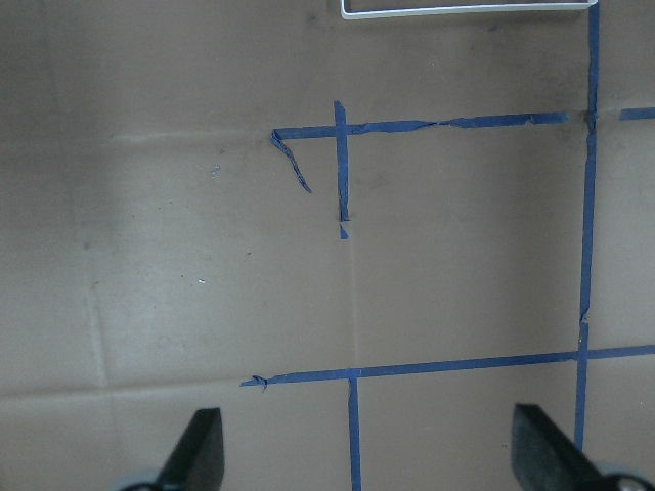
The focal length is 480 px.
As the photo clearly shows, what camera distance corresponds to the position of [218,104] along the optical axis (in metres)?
0.428

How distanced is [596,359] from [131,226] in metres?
0.481

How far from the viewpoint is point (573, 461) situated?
0.366 feet

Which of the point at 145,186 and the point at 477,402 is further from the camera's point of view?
the point at 477,402

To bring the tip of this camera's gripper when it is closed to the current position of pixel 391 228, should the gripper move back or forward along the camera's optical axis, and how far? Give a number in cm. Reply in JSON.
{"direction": "forward", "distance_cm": 29.5}

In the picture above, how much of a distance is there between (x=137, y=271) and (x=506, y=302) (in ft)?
1.179

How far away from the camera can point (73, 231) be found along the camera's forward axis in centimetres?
44.1

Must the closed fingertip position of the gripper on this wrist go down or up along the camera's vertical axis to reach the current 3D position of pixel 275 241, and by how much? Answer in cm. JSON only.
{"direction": "up", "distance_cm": 6.1}

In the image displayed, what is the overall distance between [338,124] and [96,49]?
221 millimetres

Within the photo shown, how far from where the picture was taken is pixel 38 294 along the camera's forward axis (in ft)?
1.474

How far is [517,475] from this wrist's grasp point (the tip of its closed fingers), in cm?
4.9

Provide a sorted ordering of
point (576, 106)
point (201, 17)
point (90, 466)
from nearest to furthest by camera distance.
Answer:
1. point (201, 17)
2. point (576, 106)
3. point (90, 466)

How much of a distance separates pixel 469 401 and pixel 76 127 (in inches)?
18.16

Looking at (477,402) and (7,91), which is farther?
(477,402)

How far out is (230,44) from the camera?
0.419 meters

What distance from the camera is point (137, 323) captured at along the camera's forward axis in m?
0.459

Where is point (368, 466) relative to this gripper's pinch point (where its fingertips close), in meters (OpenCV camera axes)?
(0.029, 0.175, 0.339)

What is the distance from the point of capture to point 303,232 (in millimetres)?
452

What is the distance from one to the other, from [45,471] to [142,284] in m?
0.226

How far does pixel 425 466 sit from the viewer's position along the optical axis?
1.646 ft

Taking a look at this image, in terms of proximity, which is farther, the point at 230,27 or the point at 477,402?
the point at 477,402

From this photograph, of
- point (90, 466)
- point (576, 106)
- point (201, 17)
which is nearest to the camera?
point (201, 17)

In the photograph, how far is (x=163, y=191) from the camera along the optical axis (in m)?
0.439

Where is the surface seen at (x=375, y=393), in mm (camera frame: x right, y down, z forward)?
(46, 150, 484)

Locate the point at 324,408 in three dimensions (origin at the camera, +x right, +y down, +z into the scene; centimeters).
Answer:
(-0.5, 16.6, 48.5)

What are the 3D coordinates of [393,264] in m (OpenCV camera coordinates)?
(0.062, 0.018, 0.462)

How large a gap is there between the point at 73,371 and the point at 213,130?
0.895ft
